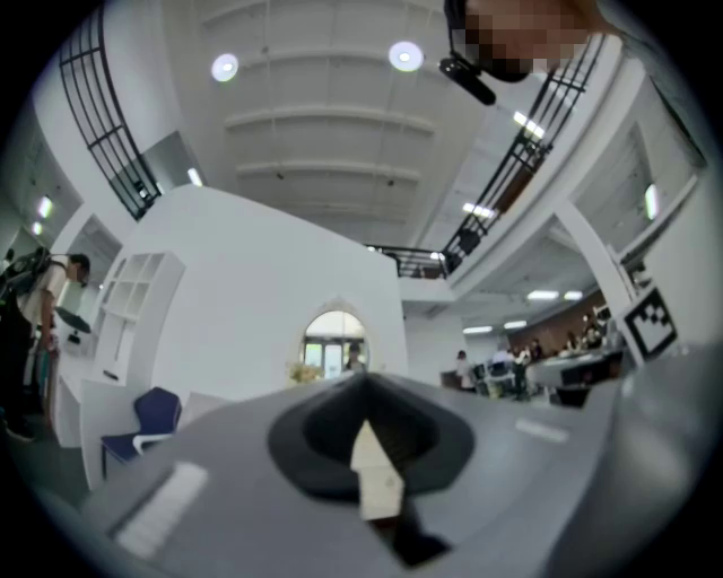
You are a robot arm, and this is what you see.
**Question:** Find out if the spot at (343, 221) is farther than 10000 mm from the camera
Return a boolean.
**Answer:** False

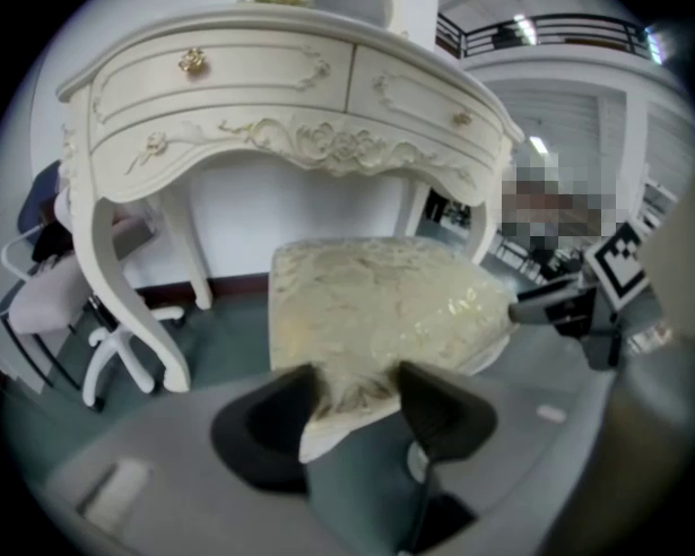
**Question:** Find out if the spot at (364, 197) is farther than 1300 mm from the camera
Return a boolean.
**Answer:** False

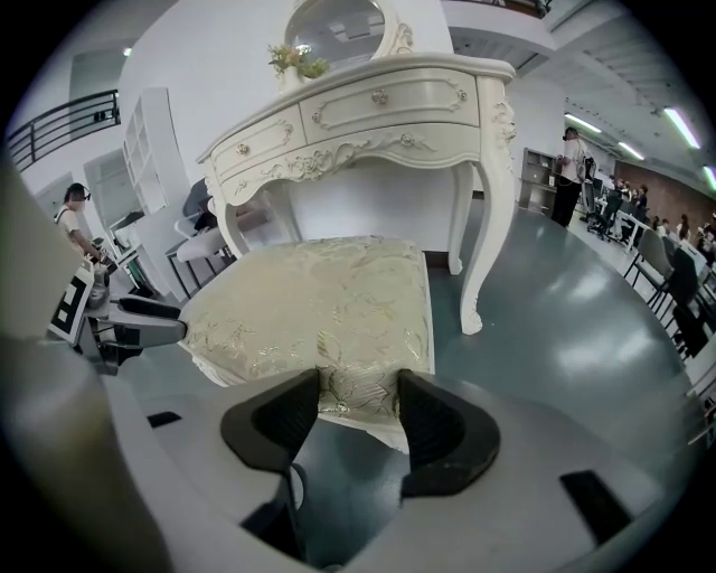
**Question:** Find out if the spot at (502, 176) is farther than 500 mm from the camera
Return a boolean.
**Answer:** False

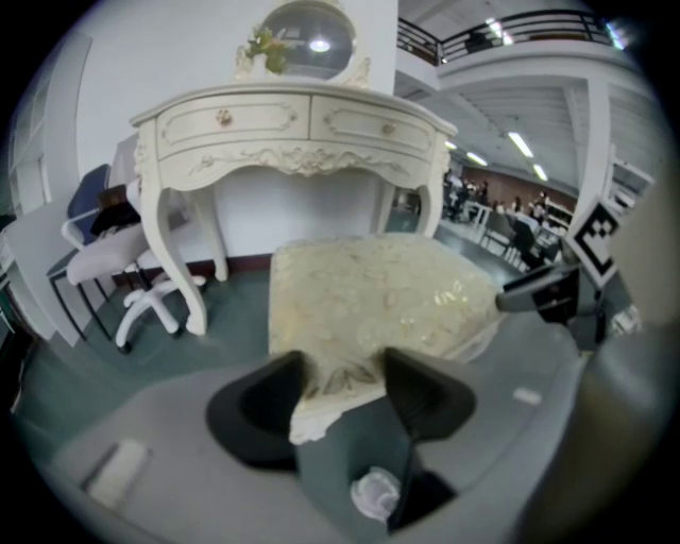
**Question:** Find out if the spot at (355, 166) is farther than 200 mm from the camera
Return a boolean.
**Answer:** True

